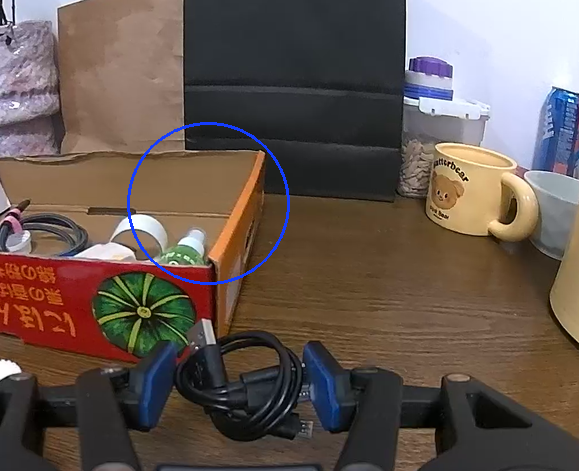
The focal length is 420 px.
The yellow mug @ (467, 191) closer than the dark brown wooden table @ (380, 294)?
No.
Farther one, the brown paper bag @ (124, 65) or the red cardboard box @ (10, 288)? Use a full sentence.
Between the red cardboard box @ (10, 288) and the brown paper bag @ (124, 65), the one that lies farther from the camera is the brown paper bag.
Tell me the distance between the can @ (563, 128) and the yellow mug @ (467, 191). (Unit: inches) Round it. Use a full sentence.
distance from the can @ (563, 128) to the yellow mug @ (467, 191) is roughly 10 in
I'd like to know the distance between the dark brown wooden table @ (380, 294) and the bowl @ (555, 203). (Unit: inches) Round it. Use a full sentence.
Going straight from the dark brown wooden table @ (380, 294) to the bowl @ (555, 203) covers 8 in.
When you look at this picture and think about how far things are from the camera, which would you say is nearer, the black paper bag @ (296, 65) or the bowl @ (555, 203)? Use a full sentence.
Between the black paper bag @ (296, 65) and the bowl @ (555, 203), the one that comes first in depth is the bowl.
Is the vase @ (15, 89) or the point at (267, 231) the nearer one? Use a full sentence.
Of the vase @ (15, 89) and the point at (267, 231), the lower depth value goes to the point at (267, 231).
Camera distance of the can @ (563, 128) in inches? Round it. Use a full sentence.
The distance between the lens and the can @ (563, 128) is 20 in.
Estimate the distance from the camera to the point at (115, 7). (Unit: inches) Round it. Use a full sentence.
The point at (115, 7) appears at a camera distance of 19 in.
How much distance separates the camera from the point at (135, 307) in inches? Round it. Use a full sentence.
The depth of the point at (135, 307) is 8 in.
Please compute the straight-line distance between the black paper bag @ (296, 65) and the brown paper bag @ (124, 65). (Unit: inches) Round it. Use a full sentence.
Measured point to point, the black paper bag @ (296, 65) and the brown paper bag @ (124, 65) are 9 in apart.
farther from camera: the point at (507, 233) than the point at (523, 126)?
No.
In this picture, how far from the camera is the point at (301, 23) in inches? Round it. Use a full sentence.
Measured from the camera, the point at (301, 23) is 17 in away.
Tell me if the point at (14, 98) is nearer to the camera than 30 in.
Yes.
